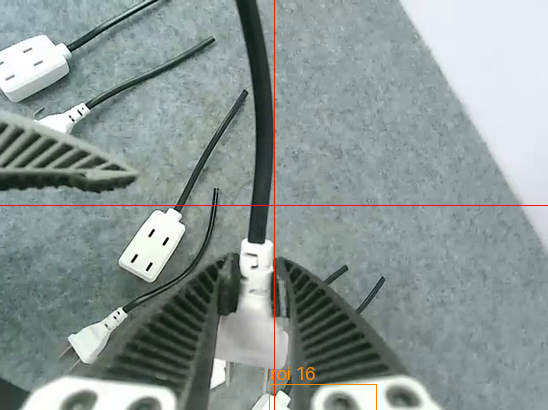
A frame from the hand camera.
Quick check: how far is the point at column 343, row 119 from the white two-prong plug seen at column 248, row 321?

Close to 29.5cm.

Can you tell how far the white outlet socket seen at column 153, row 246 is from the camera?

That's 28.8cm.

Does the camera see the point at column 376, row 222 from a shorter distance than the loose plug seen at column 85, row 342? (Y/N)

N.

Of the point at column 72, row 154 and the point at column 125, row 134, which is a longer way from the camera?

The point at column 125, row 134 lies farther out.

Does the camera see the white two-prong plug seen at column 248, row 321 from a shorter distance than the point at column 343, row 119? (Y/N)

Y.

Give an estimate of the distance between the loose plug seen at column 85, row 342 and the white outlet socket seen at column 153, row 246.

I get 8.0cm.

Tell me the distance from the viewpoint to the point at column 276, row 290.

Maybe 11.7cm.

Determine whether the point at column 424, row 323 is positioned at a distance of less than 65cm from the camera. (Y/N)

Y.

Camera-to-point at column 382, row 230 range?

It's 36.3cm away.

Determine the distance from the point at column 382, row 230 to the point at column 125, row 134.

The distance is about 24.1cm.

